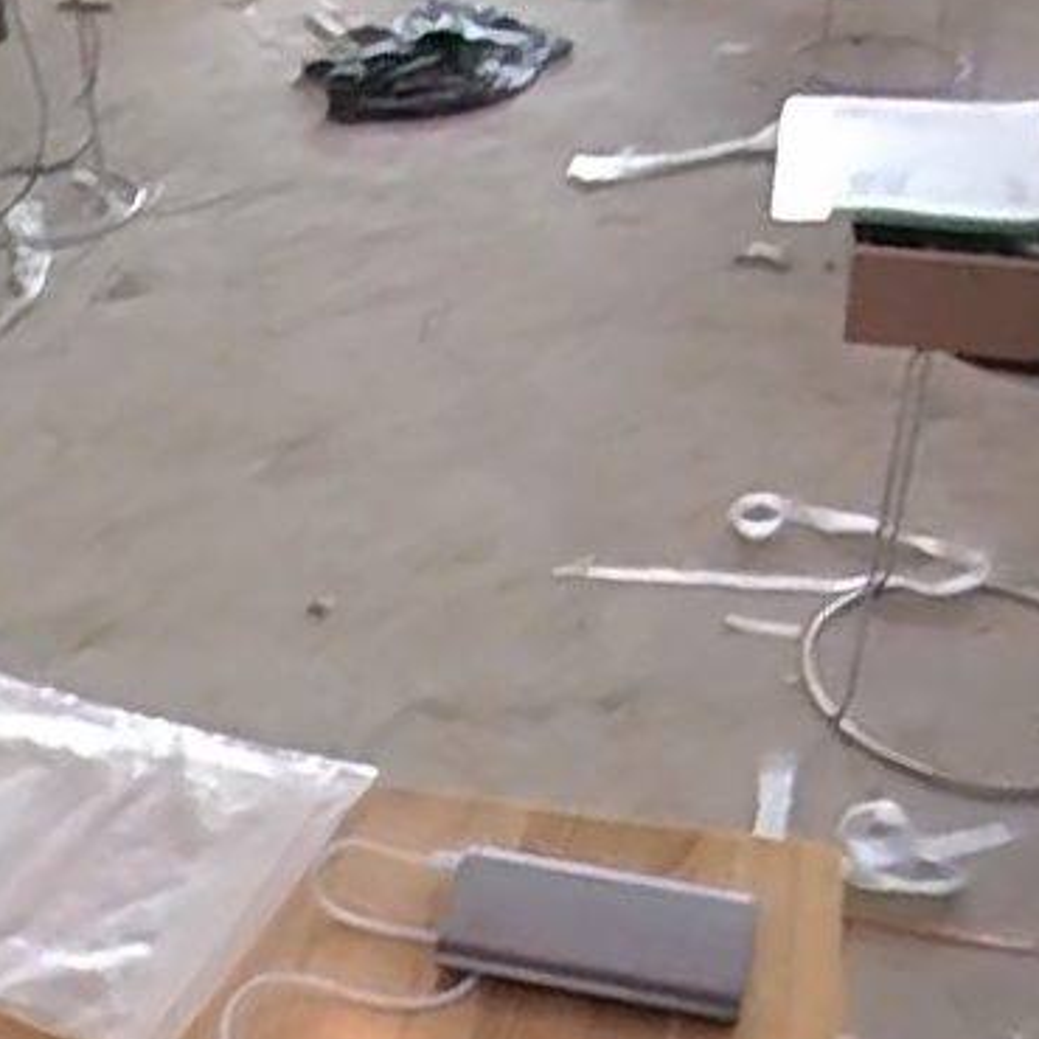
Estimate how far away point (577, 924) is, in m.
0.739
